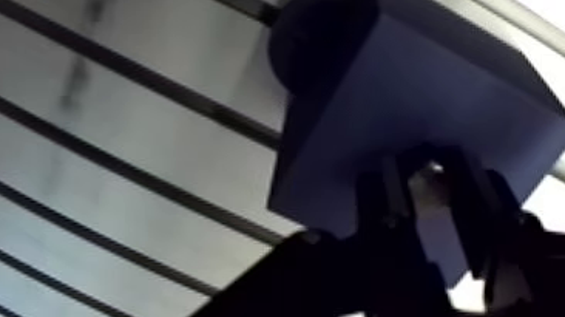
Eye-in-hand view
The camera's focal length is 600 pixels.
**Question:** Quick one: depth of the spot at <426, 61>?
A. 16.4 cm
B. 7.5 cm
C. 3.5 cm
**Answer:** A

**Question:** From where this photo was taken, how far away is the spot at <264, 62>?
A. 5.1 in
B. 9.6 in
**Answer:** B

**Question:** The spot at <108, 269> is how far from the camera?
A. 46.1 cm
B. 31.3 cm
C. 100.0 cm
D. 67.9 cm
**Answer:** B

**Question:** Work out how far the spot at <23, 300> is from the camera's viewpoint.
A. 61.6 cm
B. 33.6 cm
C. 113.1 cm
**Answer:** B

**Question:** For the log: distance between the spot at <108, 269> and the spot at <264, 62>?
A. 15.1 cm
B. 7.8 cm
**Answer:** A

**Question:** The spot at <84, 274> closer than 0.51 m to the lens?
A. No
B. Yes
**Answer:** B

